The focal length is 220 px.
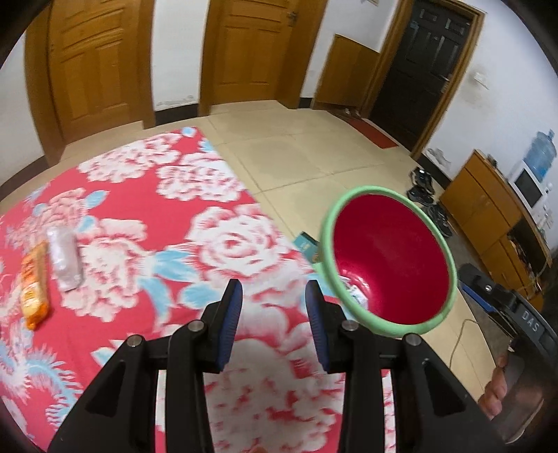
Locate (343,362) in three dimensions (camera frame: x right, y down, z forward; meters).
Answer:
(0.024, 0.047, 0.063)

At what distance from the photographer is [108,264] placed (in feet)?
0.536

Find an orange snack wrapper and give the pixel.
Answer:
(34, 285)

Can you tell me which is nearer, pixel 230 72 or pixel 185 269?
pixel 185 269

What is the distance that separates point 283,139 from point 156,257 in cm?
144.5

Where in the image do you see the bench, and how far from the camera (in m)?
(146, 195), 0.224 m

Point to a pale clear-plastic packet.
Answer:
(66, 258)

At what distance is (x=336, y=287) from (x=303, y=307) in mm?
80

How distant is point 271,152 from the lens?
130.9cm

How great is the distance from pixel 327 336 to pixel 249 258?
0.443 feet

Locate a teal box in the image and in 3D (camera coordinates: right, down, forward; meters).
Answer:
(307,244), at (0.079, 0.036, 0.554)

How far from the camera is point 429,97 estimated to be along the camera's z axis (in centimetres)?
147.2

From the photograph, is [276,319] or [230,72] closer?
[276,319]

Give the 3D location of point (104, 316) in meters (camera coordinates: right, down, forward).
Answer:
(-0.153, 0.077, 0.134)

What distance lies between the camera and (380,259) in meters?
0.451

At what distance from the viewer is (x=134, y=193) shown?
0.222m

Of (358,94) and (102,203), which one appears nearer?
(102,203)

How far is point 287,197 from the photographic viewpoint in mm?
1082

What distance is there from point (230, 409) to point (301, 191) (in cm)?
108.0

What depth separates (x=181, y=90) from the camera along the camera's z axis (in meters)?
1.208

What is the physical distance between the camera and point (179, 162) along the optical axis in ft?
0.883
